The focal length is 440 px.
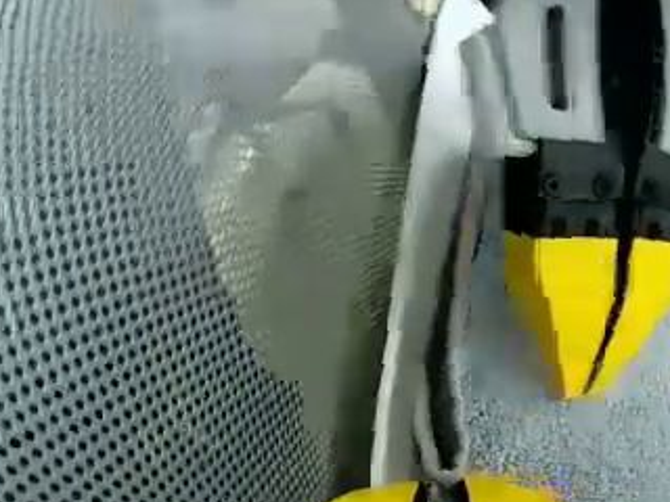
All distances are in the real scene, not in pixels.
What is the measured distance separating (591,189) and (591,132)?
13 millimetres

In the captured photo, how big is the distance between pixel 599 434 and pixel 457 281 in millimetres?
72

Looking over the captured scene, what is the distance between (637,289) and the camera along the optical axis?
9.2cm

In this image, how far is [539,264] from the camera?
0.091 meters

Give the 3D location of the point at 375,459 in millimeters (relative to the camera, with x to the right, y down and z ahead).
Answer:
(11, 66, 129)

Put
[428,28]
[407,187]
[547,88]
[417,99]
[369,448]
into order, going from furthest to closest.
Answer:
1. [428,28]
2. [417,99]
3. [407,187]
4. [369,448]
5. [547,88]

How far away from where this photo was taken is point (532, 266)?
92 millimetres

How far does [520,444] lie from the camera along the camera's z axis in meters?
0.115

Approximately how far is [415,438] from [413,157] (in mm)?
128

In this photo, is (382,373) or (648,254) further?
(382,373)

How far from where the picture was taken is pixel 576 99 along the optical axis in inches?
3.33

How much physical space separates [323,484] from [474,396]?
0.055 meters

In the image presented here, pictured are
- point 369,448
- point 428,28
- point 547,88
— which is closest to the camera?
point 547,88

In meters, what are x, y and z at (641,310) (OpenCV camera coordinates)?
(0.078, 0.015, 0.093)

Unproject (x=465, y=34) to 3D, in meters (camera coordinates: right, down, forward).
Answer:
(0.083, -0.152, 0.272)

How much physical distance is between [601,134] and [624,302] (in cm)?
4.3

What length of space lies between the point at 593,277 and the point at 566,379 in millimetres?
28

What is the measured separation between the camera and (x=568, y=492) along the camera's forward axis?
104 mm

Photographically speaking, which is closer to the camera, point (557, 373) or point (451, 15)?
point (557, 373)

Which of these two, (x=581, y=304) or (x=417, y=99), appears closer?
(x=581, y=304)

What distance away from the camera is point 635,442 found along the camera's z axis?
0.343 feet

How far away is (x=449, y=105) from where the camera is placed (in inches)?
8.84

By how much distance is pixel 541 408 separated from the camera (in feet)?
0.388
